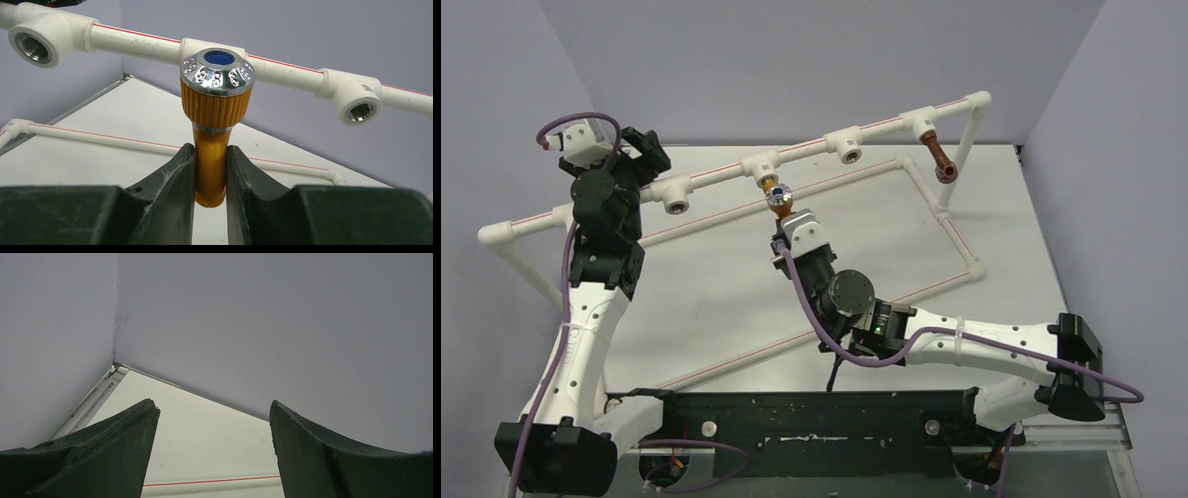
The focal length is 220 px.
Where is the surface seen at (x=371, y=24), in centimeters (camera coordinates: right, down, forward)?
(35.5, -21.9, 49.3)

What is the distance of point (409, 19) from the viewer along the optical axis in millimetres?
465

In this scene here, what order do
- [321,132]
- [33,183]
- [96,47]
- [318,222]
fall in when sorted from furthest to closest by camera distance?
[321,132] > [33,183] > [96,47] > [318,222]

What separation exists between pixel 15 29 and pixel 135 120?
0.510 metres

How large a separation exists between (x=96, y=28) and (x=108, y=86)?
0.686 m

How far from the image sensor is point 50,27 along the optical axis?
180 millimetres

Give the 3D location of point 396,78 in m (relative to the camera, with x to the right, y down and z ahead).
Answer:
(0.444, -0.105, 0.530)

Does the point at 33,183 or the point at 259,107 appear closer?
the point at 33,183

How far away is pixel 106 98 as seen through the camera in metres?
0.719

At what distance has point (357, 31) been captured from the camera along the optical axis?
510mm

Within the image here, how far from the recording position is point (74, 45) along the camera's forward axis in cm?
20.1

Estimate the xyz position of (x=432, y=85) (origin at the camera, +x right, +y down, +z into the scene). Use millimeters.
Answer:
(509, -85, 511)

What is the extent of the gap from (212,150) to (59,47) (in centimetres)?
16.6

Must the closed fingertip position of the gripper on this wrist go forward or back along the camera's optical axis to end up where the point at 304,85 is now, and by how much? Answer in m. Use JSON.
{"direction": "forward", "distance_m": 0.075}

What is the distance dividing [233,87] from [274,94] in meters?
0.611

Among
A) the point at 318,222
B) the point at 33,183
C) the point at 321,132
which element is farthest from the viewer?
the point at 321,132

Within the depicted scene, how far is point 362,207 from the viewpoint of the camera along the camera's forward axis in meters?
0.032

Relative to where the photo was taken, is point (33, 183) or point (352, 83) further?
point (33, 183)

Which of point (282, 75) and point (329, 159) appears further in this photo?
point (329, 159)

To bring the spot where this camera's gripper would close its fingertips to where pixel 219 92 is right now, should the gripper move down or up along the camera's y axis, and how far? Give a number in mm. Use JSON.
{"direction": "up", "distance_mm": 31}

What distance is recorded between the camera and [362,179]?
2.231ft

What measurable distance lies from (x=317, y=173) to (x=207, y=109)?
0.632 m

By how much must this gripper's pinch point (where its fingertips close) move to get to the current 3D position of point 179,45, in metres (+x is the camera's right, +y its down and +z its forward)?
(-0.031, -0.091, 0.062)

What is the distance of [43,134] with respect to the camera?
1.837 ft

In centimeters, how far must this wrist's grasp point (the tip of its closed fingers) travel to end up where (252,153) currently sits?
53.4

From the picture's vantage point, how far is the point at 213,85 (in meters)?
0.097

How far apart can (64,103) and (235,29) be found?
0.569 meters
